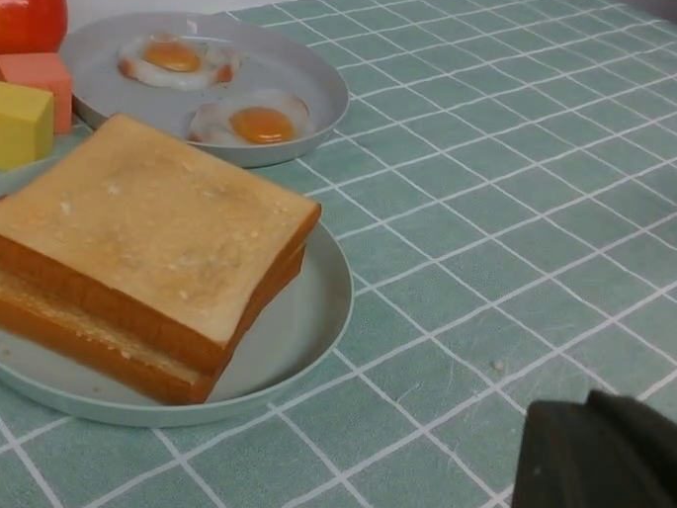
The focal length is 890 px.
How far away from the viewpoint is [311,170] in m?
0.570

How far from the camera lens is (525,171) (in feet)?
2.089

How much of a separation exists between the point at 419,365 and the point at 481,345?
0.136ft

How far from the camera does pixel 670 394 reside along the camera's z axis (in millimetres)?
457

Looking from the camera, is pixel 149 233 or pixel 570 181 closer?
pixel 149 233

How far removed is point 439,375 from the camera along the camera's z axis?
42.8cm

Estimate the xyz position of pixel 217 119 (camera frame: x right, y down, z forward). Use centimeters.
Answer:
(-7.8, -8.8, 57.6)

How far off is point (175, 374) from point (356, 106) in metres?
0.367

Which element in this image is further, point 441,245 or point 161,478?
point 441,245

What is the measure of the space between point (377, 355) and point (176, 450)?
0.389ft

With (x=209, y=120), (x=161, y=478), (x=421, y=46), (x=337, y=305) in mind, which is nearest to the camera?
(x=161, y=478)

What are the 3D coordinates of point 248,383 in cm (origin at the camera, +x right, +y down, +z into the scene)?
(-3.9, 5.7, 38.7)

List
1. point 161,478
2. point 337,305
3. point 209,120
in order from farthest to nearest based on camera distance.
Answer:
point 209,120 > point 337,305 > point 161,478

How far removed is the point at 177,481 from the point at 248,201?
0.446 ft

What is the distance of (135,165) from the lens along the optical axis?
41.6 cm

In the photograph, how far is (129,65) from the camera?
0.604 m

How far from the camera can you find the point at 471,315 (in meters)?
0.475

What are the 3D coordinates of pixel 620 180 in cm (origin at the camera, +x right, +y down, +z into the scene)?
(19.7, -5.2, 65.6)

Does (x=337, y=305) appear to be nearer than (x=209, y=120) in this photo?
Yes

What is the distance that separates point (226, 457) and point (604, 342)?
8.80 inches

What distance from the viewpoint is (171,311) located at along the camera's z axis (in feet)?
1.131

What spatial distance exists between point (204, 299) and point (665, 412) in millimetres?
232

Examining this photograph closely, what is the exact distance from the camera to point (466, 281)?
0.501 m
